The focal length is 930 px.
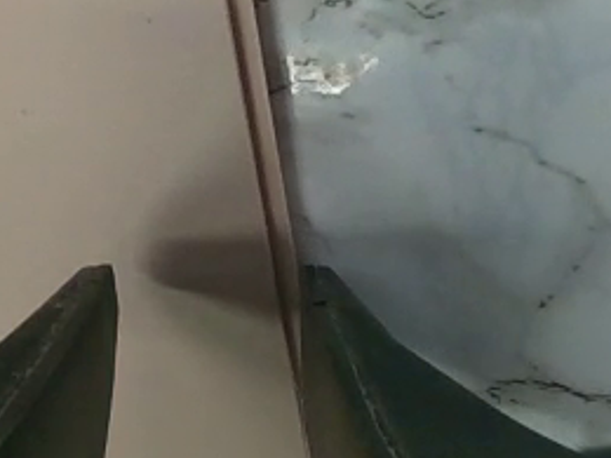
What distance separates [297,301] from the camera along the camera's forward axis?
0.502ft

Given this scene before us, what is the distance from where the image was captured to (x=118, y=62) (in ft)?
0.477

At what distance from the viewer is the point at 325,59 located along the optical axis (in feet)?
0.440

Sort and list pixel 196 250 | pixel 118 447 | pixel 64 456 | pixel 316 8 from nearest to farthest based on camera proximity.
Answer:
pixel 64 456
pixel 316 8
pixel 196 250
pixel 118 447

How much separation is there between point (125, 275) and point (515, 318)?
69mm

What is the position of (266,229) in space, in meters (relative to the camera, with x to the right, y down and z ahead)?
(-0.007, 0.000, 0.149)

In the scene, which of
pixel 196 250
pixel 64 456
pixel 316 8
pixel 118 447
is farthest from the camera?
pixel 118 447

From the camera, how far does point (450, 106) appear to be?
0.421 feet

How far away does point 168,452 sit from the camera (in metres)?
0.182

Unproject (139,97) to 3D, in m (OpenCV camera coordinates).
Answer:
(-0.027, -0.021, 0.147)

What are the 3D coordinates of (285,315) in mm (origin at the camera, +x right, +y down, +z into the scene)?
(-4, 14, 156)

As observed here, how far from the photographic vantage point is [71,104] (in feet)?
0.502

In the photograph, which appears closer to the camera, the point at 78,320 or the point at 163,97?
the point at 78,320

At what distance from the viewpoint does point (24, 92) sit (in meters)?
0.156

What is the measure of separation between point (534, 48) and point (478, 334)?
4.6 centimetres

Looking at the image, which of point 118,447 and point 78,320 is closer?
point 78,320

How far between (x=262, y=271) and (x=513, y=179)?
1.79 inches

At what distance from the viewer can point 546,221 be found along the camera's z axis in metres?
0.129

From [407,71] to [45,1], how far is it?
6.0 cm

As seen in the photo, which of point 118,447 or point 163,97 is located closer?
point 163,97

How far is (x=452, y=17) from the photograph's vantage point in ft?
0.402

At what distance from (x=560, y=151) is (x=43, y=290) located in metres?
0.102
